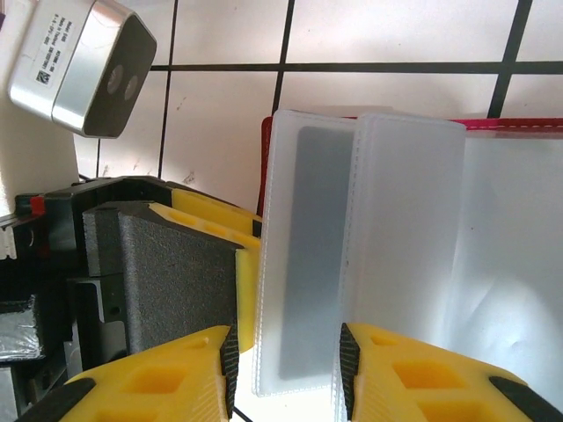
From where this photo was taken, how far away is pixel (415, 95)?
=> ~13.5 cm
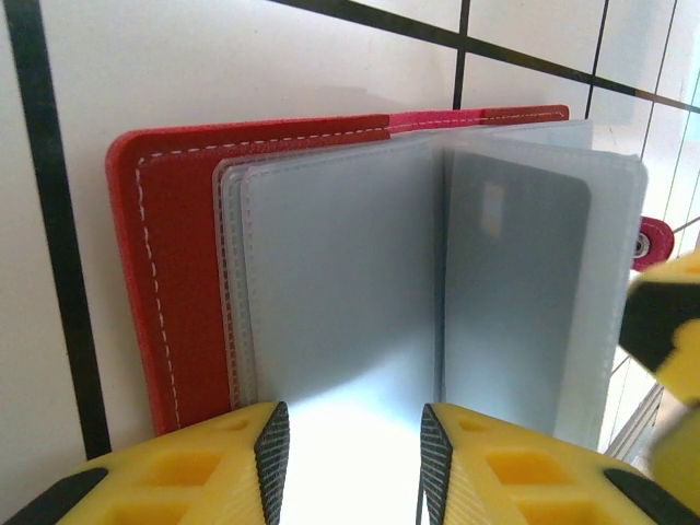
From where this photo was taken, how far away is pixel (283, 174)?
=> ~7.7 cm
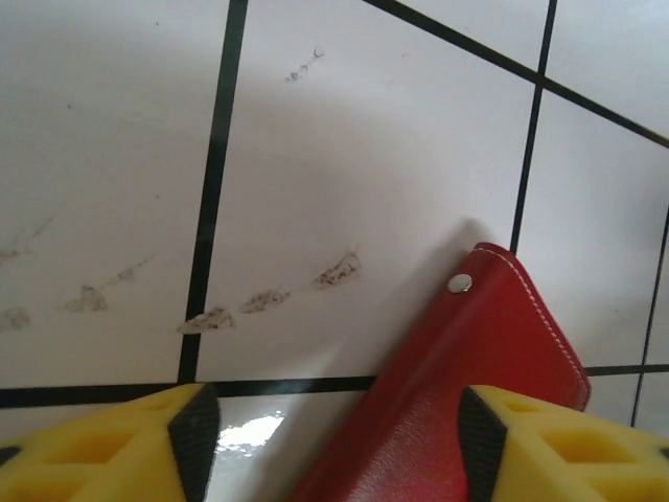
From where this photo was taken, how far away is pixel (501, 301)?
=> ~11.8 cm
